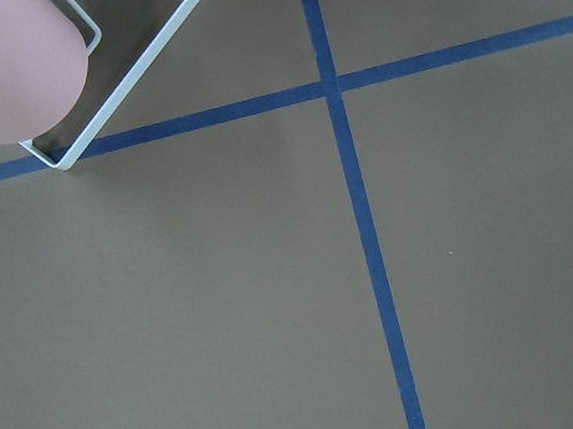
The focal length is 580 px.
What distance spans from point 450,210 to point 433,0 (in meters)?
0.129

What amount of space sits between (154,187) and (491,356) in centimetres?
23.0

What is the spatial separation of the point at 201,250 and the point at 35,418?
5.80 inches

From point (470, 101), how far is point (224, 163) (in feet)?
0.508

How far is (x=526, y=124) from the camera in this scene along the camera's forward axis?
345mm

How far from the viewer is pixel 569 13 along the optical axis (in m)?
0.346

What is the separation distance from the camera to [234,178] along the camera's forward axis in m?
0.359

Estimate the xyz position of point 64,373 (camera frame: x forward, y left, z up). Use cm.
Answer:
(36.2, 13.8, -9.9)

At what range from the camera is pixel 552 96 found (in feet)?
1.130

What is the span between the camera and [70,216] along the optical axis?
36.6cm

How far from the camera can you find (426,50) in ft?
1.156

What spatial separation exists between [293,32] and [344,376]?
0.697ft

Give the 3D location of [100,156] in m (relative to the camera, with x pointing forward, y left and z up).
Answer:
(0.366, 0.115, 0.036)

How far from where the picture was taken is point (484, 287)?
0.343 metres

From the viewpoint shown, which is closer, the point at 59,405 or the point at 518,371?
the point at 518,371

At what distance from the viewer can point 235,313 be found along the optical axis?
355mm

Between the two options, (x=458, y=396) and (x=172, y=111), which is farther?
(x=172, y=111)

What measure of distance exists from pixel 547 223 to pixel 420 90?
0.111 m

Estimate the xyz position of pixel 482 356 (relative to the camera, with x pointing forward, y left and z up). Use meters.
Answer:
(0.341, -0.118, -0.085)

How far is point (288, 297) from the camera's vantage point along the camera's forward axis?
0.353 m
